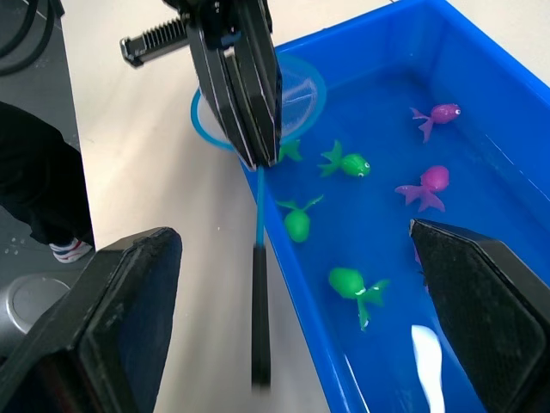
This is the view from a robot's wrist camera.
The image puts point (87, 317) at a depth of six centimetres.
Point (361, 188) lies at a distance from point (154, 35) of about sixteen centimetres.
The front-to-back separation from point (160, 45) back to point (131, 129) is nineteen centimetres.
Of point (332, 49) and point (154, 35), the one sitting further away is point (332, 49).
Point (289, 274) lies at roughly seventeen centimetres from the camera.
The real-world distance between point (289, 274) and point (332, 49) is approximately eighteen centimetres.
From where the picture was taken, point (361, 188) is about twenty-five centimetres away.
